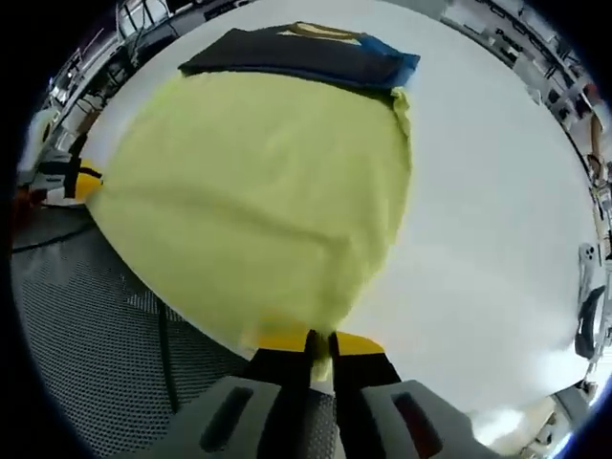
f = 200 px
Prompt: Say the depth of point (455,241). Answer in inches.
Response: Estimated at 5.1 inches.

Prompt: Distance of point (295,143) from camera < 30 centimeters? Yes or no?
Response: yes

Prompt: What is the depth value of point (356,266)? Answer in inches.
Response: Around 4.9 inches.

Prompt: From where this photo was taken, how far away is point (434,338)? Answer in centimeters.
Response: 11.6 centimeters, roughly.

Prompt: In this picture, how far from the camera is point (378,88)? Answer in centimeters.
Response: I'd say 14.9 centimeters.

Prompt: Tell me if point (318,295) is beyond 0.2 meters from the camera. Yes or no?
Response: no

